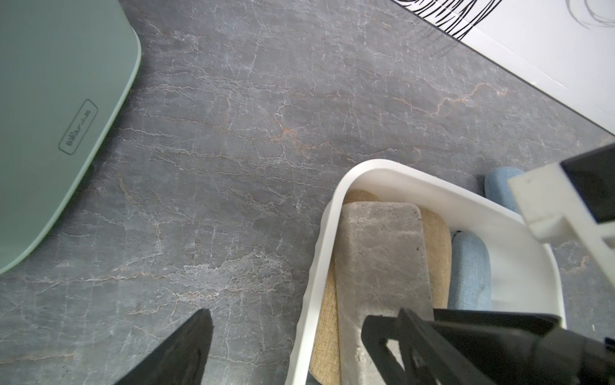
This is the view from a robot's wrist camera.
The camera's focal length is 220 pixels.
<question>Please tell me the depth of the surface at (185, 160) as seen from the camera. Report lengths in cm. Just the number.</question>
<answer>20.9</answer>
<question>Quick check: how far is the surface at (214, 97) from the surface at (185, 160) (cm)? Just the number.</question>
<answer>7.2</answer>
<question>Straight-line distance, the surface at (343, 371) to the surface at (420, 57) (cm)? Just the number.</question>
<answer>41.1</answer>
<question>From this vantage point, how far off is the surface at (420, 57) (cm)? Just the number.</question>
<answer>34.7</answer>
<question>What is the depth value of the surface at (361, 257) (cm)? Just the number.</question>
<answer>15.4</answer>
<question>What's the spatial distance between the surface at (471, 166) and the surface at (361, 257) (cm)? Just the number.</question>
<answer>27.7</answer>
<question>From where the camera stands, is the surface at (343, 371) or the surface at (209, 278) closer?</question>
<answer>surface at (343, 371)</answer>
